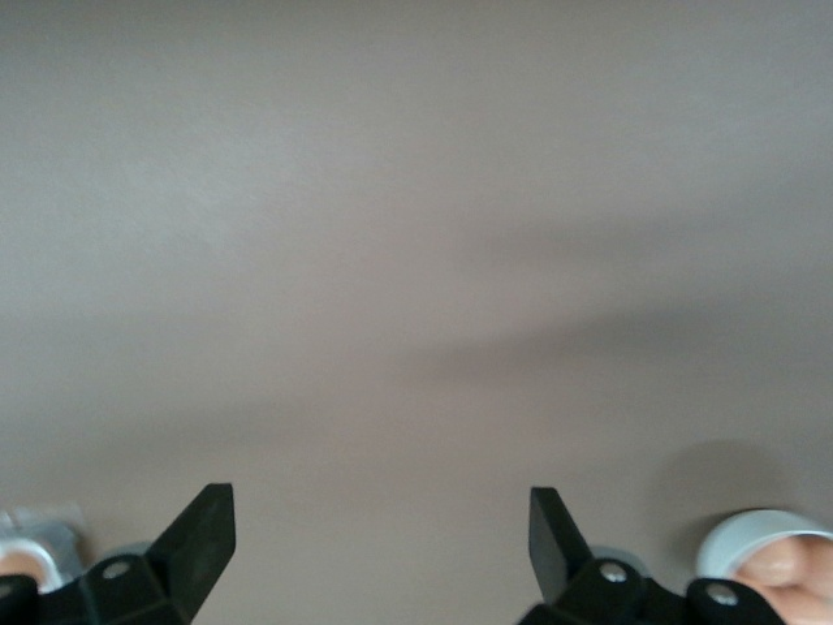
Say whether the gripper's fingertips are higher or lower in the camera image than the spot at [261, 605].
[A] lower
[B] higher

[B]

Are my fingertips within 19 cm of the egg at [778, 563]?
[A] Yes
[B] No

[B]

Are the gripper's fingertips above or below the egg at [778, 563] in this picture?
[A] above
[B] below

[A]

